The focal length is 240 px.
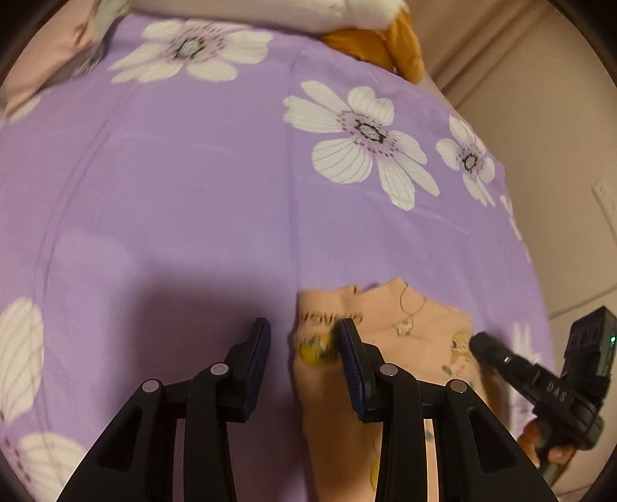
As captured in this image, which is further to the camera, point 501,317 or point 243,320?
point 501,317

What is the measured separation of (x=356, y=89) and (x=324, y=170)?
0.781ft

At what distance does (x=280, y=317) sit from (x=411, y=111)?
16.71 inches

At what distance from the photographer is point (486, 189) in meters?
0.437

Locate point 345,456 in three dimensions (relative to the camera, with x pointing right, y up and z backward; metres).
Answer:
(0.018, -0.090, -0.085)

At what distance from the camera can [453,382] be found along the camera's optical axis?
0.066 meters

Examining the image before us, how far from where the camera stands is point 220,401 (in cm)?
6.3

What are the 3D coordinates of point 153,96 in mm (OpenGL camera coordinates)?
(-155, 170, -157)

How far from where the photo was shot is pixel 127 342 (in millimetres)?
85

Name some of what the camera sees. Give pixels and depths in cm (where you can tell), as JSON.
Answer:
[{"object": "beige wall", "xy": [559, 116]}, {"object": "purple flowered bedsheet", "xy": [193, 185], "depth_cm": 13.5}]

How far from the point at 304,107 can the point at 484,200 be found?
41.3cm

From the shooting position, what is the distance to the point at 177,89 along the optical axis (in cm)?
17.3

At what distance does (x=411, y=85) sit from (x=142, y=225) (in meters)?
0.489

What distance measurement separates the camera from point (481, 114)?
85.3 centimetres

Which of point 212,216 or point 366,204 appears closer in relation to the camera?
point 212,216

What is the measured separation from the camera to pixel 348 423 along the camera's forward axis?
9.3 cm

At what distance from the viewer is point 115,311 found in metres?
0.087

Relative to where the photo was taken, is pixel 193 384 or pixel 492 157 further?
pixel 492 157
